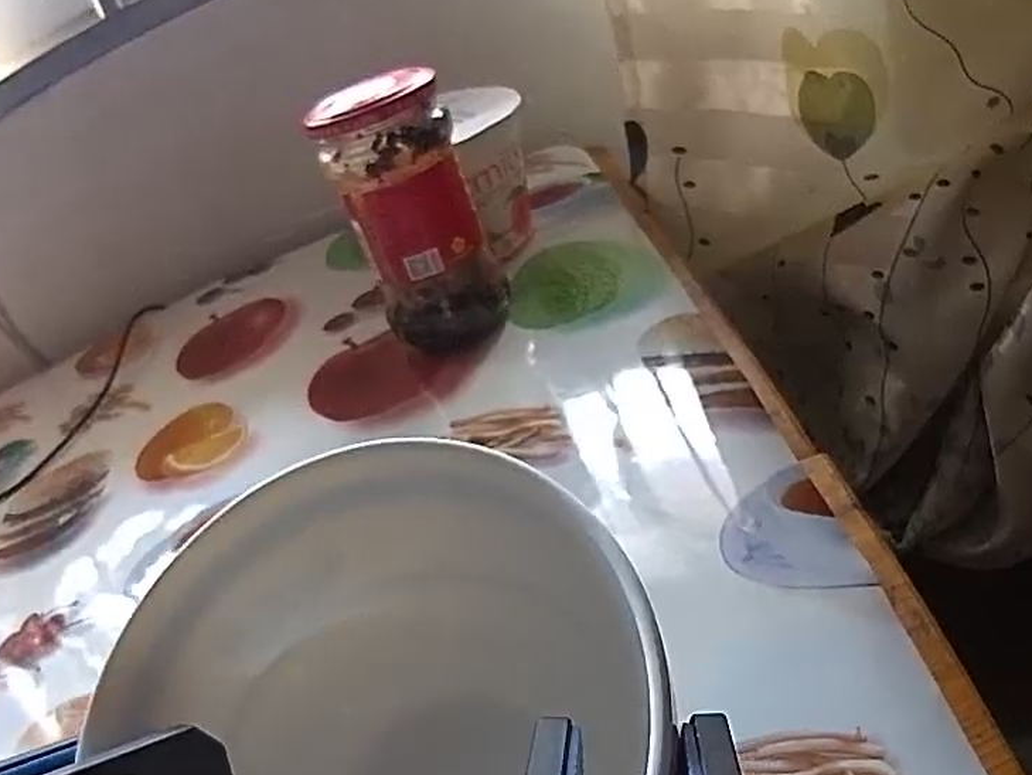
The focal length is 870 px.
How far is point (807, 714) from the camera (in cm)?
24.1
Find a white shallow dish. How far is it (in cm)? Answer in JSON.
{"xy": [371, 624], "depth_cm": 16.4}
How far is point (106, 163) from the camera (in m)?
0.528
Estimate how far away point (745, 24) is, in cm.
42.0
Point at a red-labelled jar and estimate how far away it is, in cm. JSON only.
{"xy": [387, 138], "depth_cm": 35.3}
